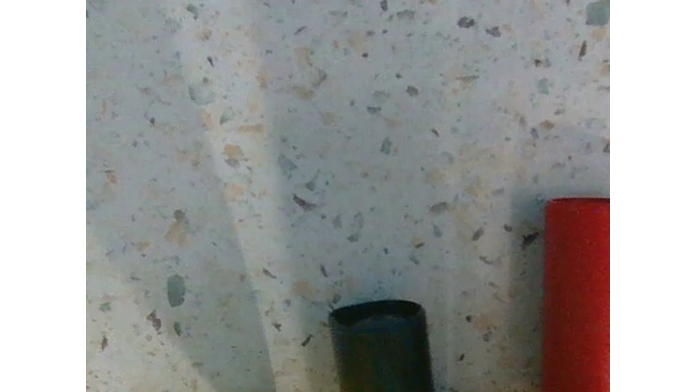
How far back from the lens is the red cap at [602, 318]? 0.076 m
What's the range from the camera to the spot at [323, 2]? 0.087 m
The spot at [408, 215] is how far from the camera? 0.089 m
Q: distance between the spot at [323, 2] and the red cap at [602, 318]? 0.066 m
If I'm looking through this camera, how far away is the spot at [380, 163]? 0.089 m
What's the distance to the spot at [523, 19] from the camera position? 0.087 m
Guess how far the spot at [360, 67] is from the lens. 0.087 m
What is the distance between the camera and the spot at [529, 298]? 0.091 m
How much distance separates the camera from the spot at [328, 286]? 0.090 m
